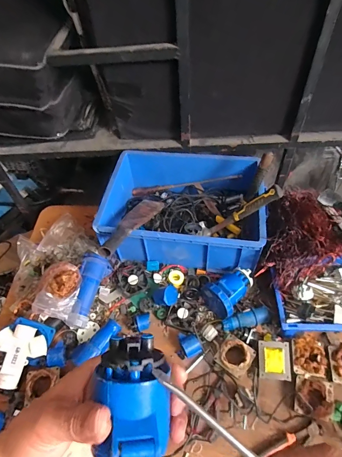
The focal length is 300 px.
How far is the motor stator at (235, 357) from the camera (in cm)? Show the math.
Edges: (220, 346), (250, 367)
True size ~ 9.3 cm
Size in pixels = sqrt((250 - 220)**2 + (367 - 346)**2) = 37 px
Depth = focal length * true size / size in pixels = 300 * 9.3 / 37 = 75.4 cm
